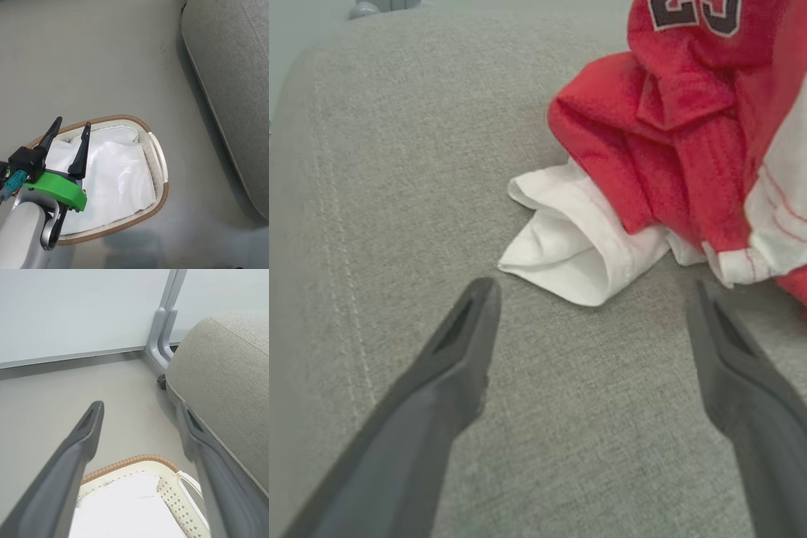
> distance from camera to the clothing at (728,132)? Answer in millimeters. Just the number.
162
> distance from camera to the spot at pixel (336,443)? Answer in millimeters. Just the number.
177
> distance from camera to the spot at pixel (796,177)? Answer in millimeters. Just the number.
124
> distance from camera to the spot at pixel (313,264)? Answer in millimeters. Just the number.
223
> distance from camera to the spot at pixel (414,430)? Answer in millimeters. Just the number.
72
